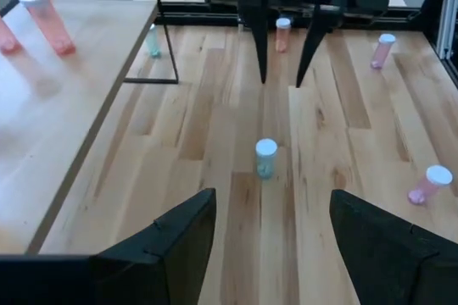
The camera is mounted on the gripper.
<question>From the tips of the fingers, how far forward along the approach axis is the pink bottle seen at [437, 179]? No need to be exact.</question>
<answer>194mm</answer>
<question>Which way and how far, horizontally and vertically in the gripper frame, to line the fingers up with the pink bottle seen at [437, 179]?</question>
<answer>Right: 203mm, down: 80mm</answer>
